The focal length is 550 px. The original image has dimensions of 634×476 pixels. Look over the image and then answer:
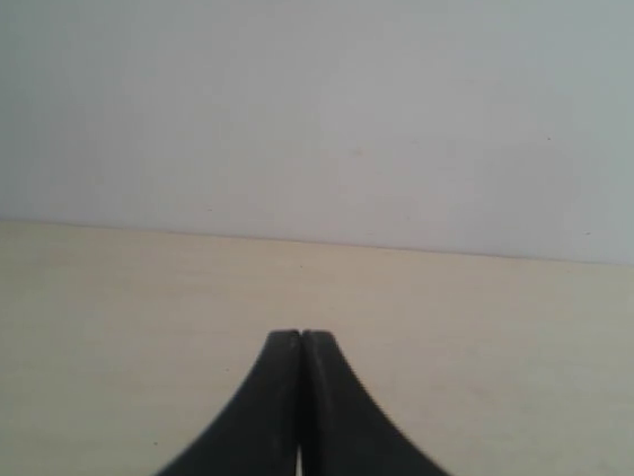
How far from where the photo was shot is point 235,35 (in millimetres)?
609

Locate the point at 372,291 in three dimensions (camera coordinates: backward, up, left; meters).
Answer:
(-0.629, -0.060, -0.063)

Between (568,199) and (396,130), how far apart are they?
25.7cm

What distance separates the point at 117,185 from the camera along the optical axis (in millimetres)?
677

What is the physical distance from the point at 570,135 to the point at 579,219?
123 mm

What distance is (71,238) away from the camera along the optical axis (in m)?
0.665

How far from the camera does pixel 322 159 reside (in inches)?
27.10

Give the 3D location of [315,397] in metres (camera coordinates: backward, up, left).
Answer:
(-0.090, -0.026, 0.000)

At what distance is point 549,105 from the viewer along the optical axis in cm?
68.6

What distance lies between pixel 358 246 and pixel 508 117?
245 millimetres

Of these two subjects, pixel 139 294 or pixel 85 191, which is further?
pixel 85 191

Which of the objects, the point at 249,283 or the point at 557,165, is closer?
the point at 249,283

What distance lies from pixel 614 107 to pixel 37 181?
709mm

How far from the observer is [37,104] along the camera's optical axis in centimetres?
62.3

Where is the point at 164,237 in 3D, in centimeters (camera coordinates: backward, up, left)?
(-69.5, 0.1, 19.3)

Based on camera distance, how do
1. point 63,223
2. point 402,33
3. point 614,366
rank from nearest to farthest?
point 614,366 < point 402,33 < point 63,223

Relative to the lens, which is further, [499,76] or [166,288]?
[499,76]

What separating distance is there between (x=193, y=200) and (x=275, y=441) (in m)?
0.643

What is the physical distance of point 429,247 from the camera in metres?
0.763

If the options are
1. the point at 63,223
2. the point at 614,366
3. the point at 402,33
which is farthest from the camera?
the point at 63,223

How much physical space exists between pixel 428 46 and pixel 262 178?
0.250 meters

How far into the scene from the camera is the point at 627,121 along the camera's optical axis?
2.316 feet

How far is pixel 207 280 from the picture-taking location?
0.608 m
